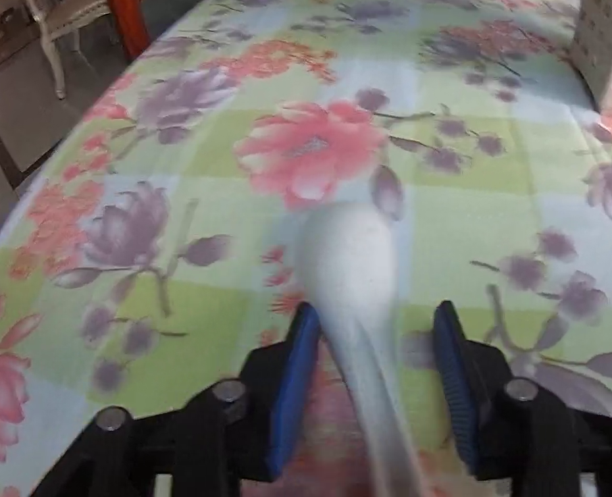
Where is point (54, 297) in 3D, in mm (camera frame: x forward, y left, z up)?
(166, 121, -25)

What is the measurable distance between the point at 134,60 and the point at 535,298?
4.280ft

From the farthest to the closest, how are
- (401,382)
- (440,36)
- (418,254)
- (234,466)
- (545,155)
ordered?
(440,36), (545,155), (418,254), (401,382), (234,466)

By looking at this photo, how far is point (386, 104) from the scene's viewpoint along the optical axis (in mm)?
212

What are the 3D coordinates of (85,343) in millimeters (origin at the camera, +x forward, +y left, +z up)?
(149, 94, -40)

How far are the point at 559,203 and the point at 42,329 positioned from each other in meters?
0.24

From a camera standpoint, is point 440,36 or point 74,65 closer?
point 440,36

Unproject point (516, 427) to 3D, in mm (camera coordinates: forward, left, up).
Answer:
(70, -42, -38)

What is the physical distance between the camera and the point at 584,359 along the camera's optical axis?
11.2 centimetres

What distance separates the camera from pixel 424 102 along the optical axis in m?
0.21

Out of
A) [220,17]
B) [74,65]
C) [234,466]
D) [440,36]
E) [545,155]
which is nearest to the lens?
[234,466]

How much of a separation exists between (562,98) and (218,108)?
21.2 cm

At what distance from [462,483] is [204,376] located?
9.1 cm

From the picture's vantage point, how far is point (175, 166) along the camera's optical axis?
206mm

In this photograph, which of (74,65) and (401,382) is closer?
(401,382)

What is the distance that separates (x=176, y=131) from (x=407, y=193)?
14.2 cm

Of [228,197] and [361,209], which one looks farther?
[228,197]

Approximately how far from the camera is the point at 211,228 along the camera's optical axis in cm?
17.6

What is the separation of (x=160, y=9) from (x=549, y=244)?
1.39 meters

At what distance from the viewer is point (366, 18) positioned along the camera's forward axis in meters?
0.29

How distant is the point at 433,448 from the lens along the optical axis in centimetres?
10.8

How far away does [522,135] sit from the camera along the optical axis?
183 millimetres

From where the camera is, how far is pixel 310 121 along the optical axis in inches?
8.31
